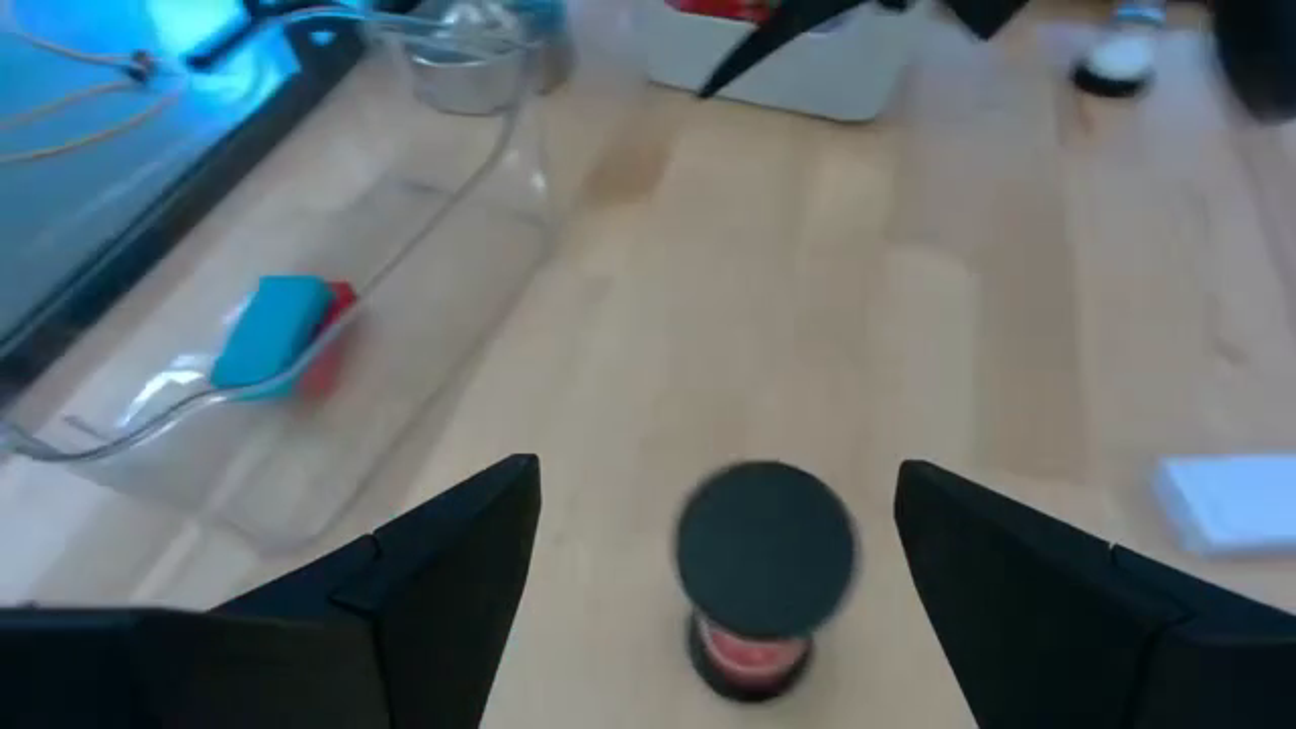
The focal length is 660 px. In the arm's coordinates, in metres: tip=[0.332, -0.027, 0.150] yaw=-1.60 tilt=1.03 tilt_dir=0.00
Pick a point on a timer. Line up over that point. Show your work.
Timer: pixel (766, 568)
Where the gripper would land: (709, 607)
Error right in the image ≈ 0.014 m
Error up in the image ≈ 0.009 m
Image right, in the arm's axes = (cos(yaw), sin(yaw)) = (cos(-1.60), sin(-1.60)) = (-0.029, -1.000)
Image up, in the arm's axes = (-sin(yaw), cos(yaw)) = (1.000, -0.029)
Move = error right * image right + error up * image up = 0.014 * (-0.029, -1.000) + 0.009 * (1.000, -0.029) = (0.009, -0.014) m
Target = tip + move = (0.332, -0.027) + (0.009, -0.014) = (0.341, -0.041) m
Distance to move = sqrt(0.009^2 + (-0.014)^2) = 0.017 m
Lined up already (within 0.02 m)? 0.017 < 0.02, so yes
